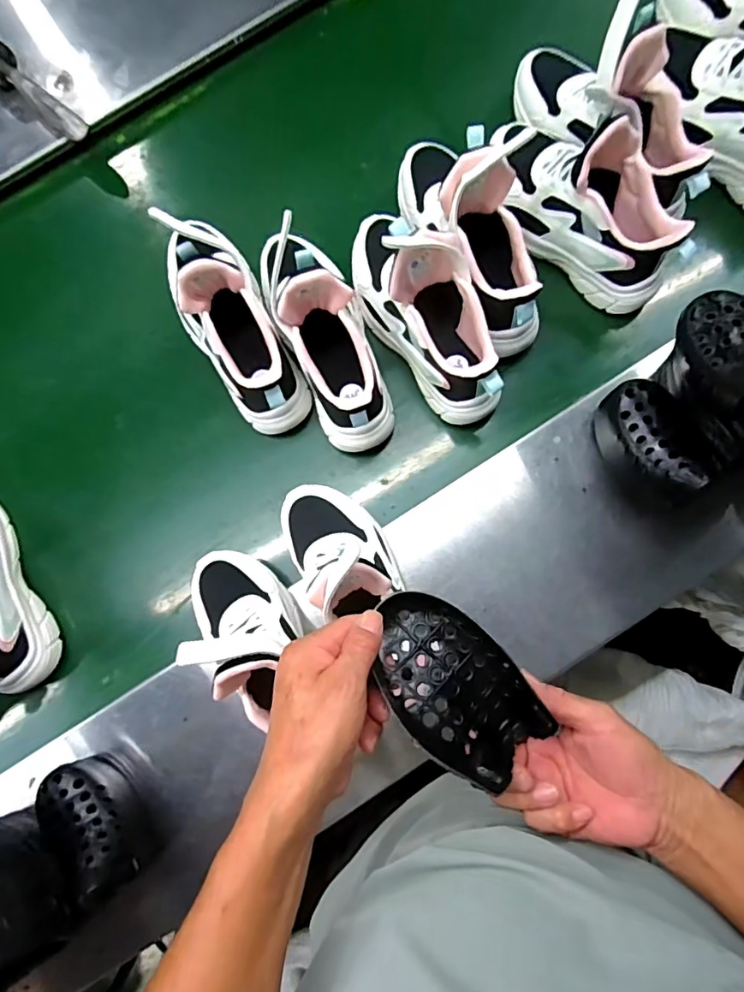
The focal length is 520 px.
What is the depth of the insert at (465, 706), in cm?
36.6
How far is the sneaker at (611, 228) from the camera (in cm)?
54.4
